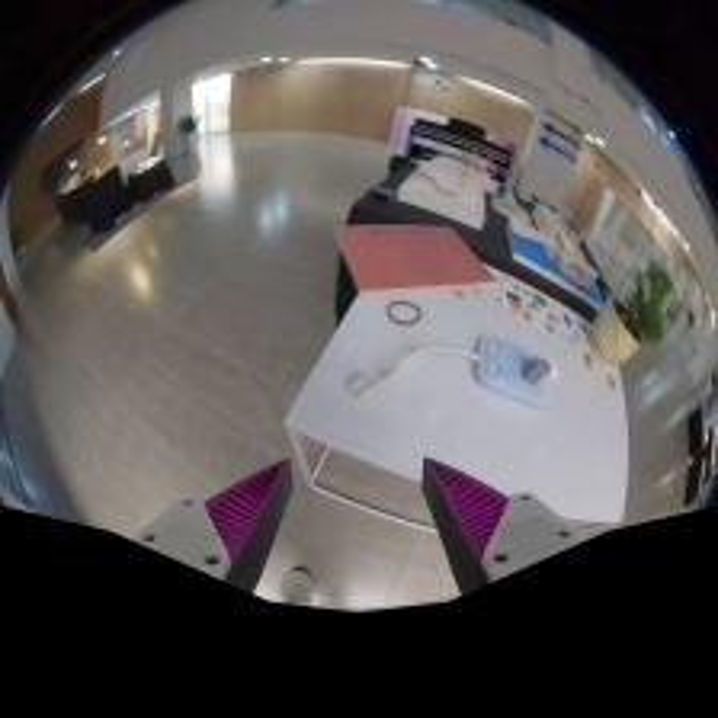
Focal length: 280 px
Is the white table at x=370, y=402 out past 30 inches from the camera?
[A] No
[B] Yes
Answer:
[A]
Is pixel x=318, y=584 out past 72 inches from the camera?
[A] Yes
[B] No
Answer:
[B]
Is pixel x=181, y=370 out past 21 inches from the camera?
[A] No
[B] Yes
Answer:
[B]
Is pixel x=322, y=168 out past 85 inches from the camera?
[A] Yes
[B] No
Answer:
[A]
